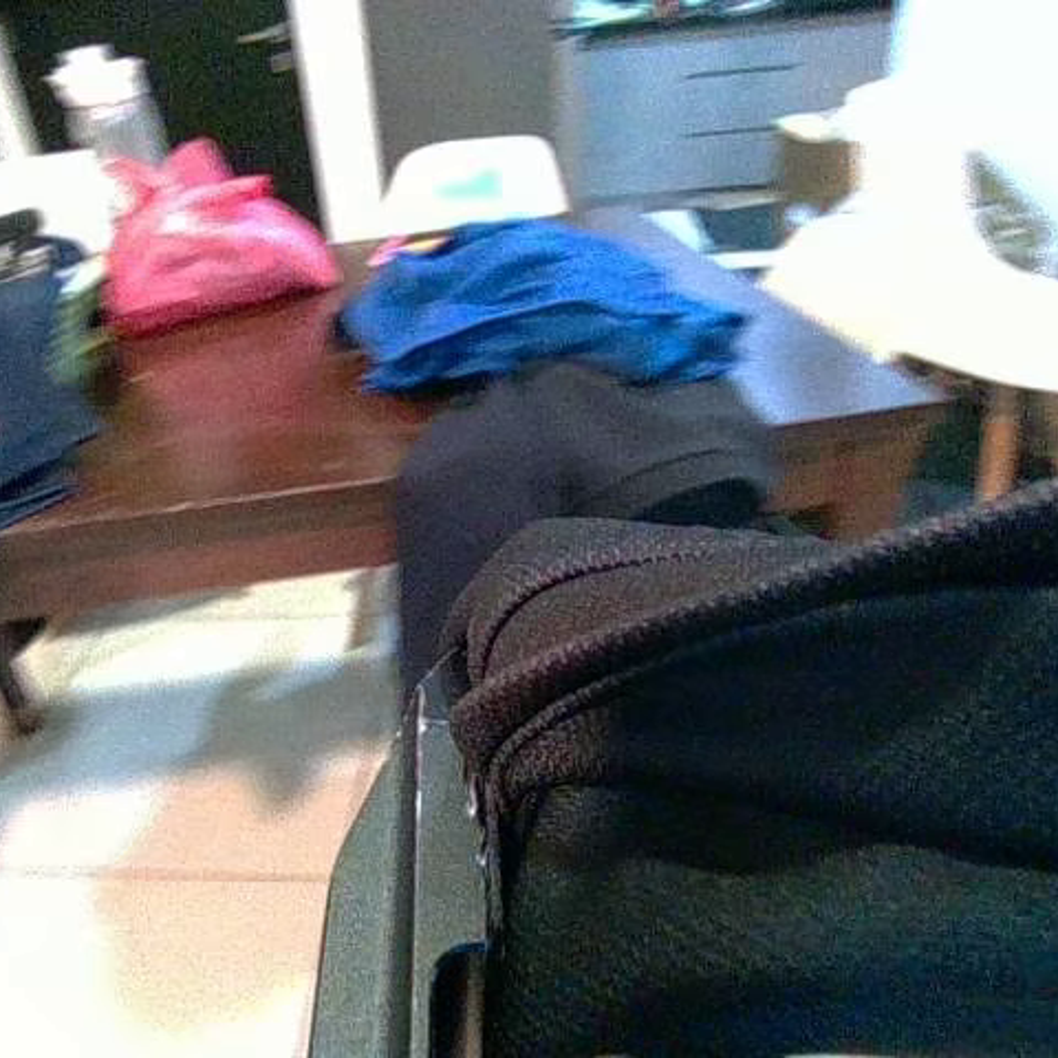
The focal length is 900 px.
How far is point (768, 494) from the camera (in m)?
0.491
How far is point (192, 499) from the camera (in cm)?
55.3
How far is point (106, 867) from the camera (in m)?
1.196
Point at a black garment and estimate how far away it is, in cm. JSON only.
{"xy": [556, 439], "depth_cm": 51.4}
